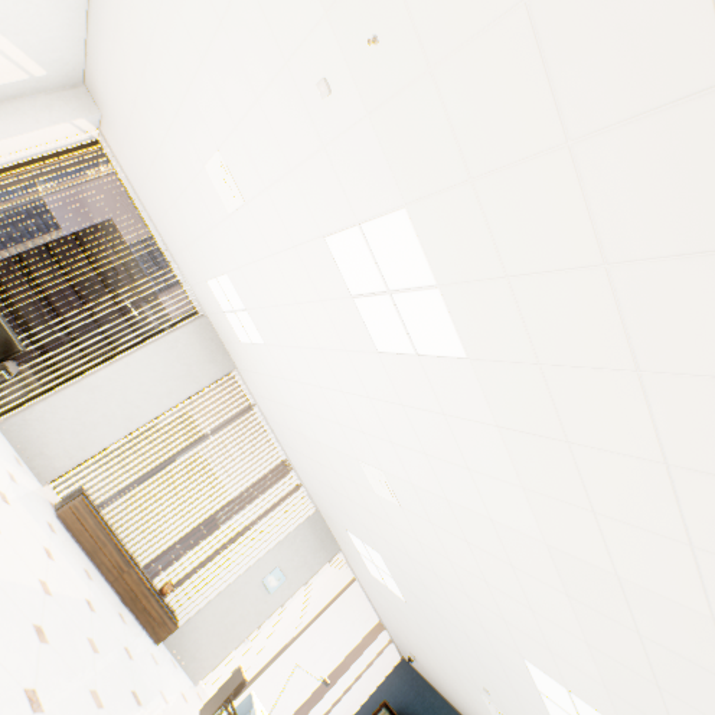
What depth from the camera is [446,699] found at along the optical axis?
28.4ft

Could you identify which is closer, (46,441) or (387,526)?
(387,526)

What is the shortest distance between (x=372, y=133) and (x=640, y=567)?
2826mm

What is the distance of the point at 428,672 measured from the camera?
8.61m

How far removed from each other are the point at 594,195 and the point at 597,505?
1.79m

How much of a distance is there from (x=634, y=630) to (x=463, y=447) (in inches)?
59.9

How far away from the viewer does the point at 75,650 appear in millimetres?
4103

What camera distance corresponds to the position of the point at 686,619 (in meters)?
2.58

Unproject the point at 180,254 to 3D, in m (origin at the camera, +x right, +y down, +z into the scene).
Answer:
(-2.54, -1.51, 6.63)

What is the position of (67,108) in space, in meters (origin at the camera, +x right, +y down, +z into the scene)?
(-3.72, -3.20, 5.80)

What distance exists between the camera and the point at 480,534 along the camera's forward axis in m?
3.98

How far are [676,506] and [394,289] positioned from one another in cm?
190

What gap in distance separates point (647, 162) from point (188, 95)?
368cm

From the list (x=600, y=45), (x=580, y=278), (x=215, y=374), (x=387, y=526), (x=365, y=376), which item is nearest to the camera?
(x=600, y=45)

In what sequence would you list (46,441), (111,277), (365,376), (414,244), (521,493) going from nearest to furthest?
(414,244) < (521,493) < (365,376) < (46,441) < (111,277)

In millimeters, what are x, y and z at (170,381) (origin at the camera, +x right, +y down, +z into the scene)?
(-2844, 339, 7132)

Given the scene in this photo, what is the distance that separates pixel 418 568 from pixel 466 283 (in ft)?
14.7

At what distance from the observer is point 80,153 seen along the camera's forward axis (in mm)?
6695

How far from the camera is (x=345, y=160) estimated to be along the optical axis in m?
2.69

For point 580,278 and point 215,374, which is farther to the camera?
point 215,374

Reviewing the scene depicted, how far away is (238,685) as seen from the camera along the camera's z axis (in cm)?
483

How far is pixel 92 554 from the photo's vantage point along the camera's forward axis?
20.6ft

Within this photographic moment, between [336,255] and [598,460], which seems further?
[336,255]
